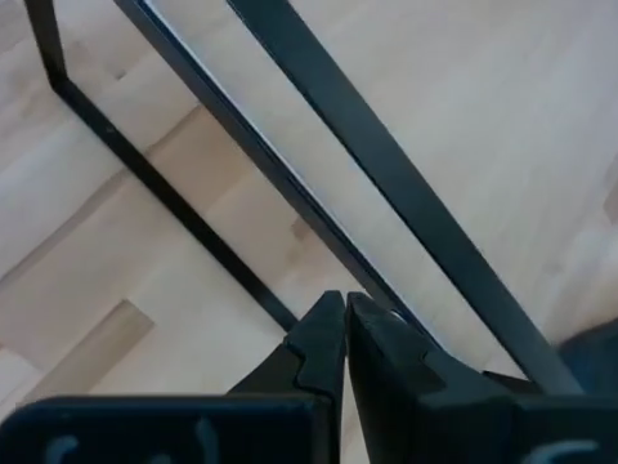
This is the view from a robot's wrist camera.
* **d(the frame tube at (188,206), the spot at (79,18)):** 129mm.
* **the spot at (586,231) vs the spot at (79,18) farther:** The spot at (586,231).
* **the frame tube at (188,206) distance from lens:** 259mm.
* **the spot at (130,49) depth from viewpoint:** 258mm.
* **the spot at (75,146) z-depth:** 239mm.
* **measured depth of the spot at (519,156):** 378mm.
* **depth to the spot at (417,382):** 61mm.
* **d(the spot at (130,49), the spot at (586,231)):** 420mm.
